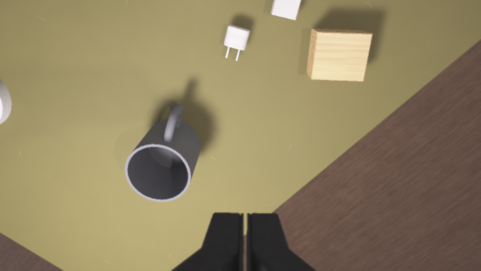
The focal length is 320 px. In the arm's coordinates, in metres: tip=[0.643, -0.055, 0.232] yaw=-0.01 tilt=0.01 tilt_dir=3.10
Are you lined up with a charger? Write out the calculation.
Charger: at (236, 38)
Going straight down, the gripper lands at: (249, 64)
Gap right in the picture ≈ -0.016 m
Gap up in the picture ≈ 0.034 m
Picture right, in the arm's axes = (cos(yaw), sin(yaw)) = (cos(-0.01), sin(-0.01)) = (1.000, -0.010)
Picture up, in the arm's axes = (-sin(yaw), cos(yaw)) = (0.010, 1.000)
Move = gap right × picture right + gap up × picture up = -0.016 × (1.000, -0.010) + 0.034 × (0.010, 1.000) = (-0.016, 0.034) m
Goal = tip + move = (0.643, -0.055) + (-0.016, 0.034) = (0.627, -0.021) m
Distance to move = √((-0.016)² + 0.034²) = 0.038 m
Lined up (within 0.02 m)? 0.038 ≥ 0.02, so no
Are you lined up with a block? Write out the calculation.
Block: at (285, 8)
Going straight down, the gripper lands at: (249, 64)
Gap right in the picture ≈ 0.038 m
Gap up in the picture ≈ 0.066 m
Picture right, in the arm's axes = (cos(yaw), sin(yaw)) = (cos(-0.01), sin(-0.01)) = (1.000, -0.010)
Picture up, in the arm's axes = (-sin(yaw), cos(yaw)) = (0.010, 1.000)
Move = gap right × picture right + gap up × picture up = 0.038 × (1.000, -0.010) + 0.066 × (0.010, 1.000) = (0.039, 0.066) m
Goal = tip + move = (0.643, -0.055) + (0.039, 0.066) = (0.682, 0.011) m
Distance to move = √(0.039² + 0.066²) = 0.077 m
Lined up (within 0.02 m)? 0.077 ≥ 0.02, so no
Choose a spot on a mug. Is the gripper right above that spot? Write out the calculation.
Mug: at (161, 164)
Going straight down, the gripper lands at: (249, 64)
Gap right in the picture ≈ -0.124 m
Gap up in the picture ≈ -0.143 m
Picture right, in the arm's axes = (cos(yaw), sin(yaw)) = (cos(-0.01), sin(-0.01)) = (1.000, -0.010)
Picture up, in the arm's axes = (-sin(yaw), cos(yaw)) = (0.010, 1.000)
Move = gap right × picture right + gap up × picture up = -0.124 × (1.000, -0.010) + (-0.143) × (0.010, 1.000) = (-0.125, -0.142) m
Goal = tip + move = (0.643, -0.055) + (-0.125, -0.142) = (0.518, -0.197) m
Distance to move = √((-0.125)² + (-0.142)²) = 0.189 m
Lined up (within 0.02 m)? 0.189 ≥ 0.02, so no
